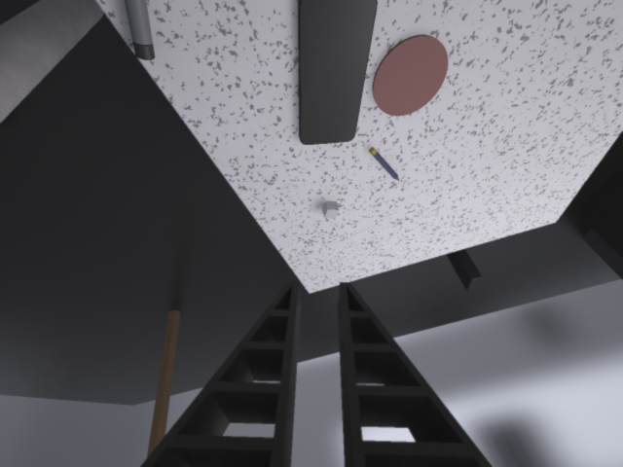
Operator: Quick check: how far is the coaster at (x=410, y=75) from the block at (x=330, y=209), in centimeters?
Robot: About 22.1 cm, straight-line.
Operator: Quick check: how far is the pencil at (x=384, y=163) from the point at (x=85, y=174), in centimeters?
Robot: About 139.0 cm, straight-line.
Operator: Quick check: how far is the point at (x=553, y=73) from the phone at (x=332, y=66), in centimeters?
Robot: About 30.5 cm, straight-line.
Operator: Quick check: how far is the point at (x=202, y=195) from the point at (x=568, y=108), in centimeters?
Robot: About 139.7 cm, straight-line.
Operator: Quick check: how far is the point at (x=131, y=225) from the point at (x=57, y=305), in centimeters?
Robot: About 114.8 cm, straight-line.
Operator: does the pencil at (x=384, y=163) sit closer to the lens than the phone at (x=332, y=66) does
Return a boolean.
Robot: false
